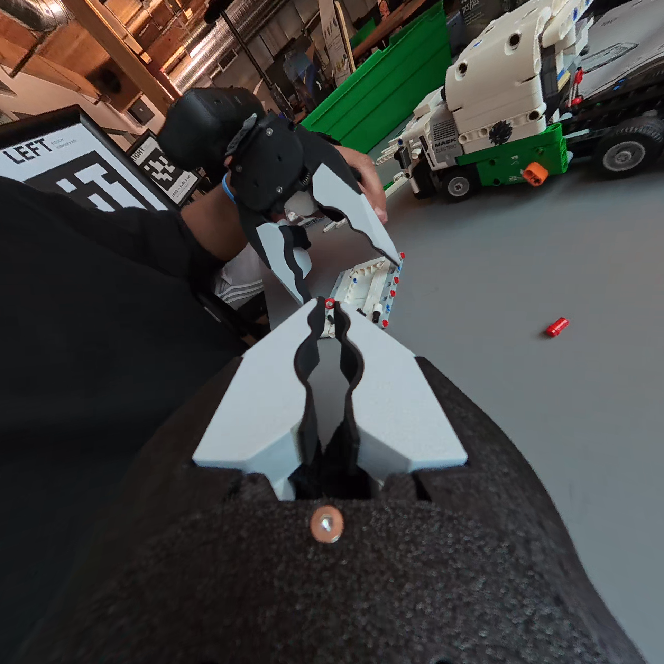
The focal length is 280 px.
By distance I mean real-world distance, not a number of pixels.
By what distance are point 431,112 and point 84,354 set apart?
0.348 meters

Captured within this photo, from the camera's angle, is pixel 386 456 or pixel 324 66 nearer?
pixel 386 456

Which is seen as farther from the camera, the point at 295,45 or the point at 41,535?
the point at 295,45

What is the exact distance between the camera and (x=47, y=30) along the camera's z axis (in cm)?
267.0

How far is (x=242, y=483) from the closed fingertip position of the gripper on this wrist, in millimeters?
106

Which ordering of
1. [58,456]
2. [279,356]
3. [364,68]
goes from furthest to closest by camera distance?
1. [364,68]
2. [58,456]
3. [279,356]

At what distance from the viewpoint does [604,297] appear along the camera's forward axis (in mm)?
140

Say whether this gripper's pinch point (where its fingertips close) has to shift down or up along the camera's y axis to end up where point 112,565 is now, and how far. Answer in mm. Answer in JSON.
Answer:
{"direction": "down", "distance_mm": 55}

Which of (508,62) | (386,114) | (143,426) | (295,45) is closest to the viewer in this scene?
(508,62)

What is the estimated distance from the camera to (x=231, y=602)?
0.135 ft

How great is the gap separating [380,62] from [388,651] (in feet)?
2.144

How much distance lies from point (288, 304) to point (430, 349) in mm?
209

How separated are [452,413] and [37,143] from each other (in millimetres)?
731

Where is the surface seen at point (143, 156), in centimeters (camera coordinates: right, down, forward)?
(-93.6, -87.2, 138.2)

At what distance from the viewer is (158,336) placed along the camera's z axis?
11.46 inches

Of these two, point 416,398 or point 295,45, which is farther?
point 295,45

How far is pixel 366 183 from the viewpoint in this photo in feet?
0.834

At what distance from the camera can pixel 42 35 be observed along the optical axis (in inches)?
119.56

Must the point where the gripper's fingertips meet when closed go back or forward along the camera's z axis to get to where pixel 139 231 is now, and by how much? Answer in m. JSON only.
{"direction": "forward", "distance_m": 0.218}

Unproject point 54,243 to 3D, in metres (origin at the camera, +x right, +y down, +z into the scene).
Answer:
(-0.262, -0.084, 0.264)

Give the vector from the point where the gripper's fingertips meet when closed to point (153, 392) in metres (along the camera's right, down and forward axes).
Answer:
(-0.162, 0.070, 0.102)

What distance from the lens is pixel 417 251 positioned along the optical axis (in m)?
0.256

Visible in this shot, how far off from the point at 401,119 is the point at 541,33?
0.444 metres

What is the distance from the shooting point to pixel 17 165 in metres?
0.435

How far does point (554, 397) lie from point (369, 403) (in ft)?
0.340

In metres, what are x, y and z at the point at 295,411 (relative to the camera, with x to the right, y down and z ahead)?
(-0.010, 0.022, 0.075)

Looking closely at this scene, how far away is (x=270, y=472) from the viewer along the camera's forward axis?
6.7 cm
